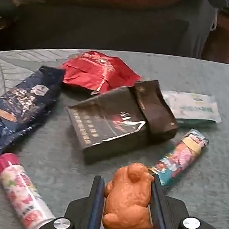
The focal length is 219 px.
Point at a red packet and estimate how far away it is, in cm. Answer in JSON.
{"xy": [100, 72], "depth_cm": 24.7}
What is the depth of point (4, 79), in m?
0.26
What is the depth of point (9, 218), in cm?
14.4
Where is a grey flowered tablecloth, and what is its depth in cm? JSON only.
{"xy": [218, 220], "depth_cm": 15.4}
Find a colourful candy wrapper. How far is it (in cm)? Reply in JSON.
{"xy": [180, 157], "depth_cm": 18.2}
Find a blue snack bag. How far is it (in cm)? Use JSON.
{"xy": [18, 113], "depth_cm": 20.6}
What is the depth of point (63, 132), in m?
0.21
